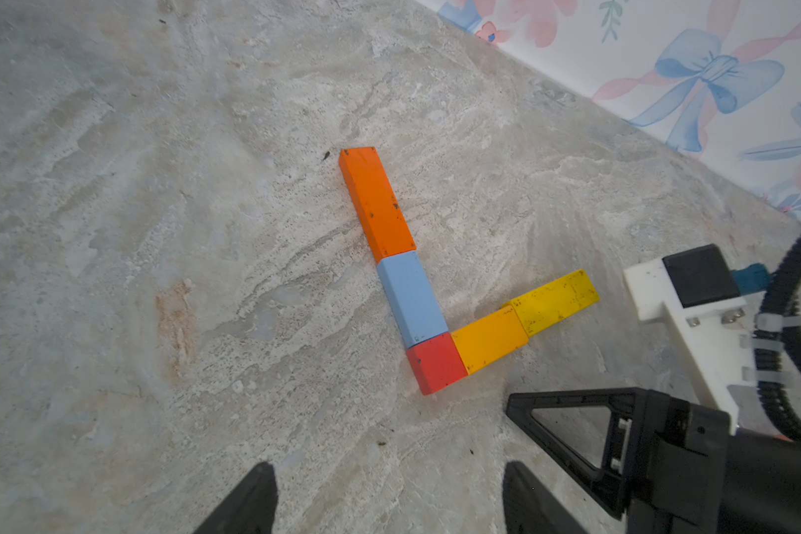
What gripper opening do I need for the light blue block seen at (416, 312)? I'd put it at 31 millimetres.
how wide the red block seen at (433, 355) is? Around 32 millimetres across.
What would you say the width of the long orange block seen at (364, 173) is? 32 millimetres
Need the light blue block seen at (416, 312)'s length. Roughly 59 millimetres at its longest.
what depth is the yellow block seen at (489, 337) at Roughly 239 millimetres from the viewpoint.
Give the true size of the long orange block seen at (364, 173) along its longest axis. Roughly 86 millimetres at its longest.
What depth would a depth sensor at the camera report for the light blue block seen at (416, 312)? Close to 227 millimetres.
